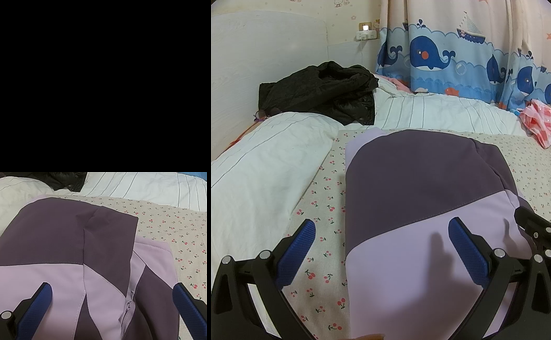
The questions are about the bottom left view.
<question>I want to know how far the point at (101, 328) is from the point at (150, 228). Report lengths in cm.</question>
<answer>37.5</answer>
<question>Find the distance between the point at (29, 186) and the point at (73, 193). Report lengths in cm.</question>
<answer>20.8</answer>
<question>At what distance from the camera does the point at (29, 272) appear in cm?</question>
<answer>14.6</answer>
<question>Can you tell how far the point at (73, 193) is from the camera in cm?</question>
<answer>64.2</answer>
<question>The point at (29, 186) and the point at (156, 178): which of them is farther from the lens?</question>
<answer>point at (156, 178)</answer>
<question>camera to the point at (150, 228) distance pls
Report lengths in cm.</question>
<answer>44.2</answer>
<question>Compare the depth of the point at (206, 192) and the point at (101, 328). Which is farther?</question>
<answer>point at (206, 192)</answer>
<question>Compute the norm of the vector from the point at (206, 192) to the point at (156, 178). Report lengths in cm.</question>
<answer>29.0</answer>
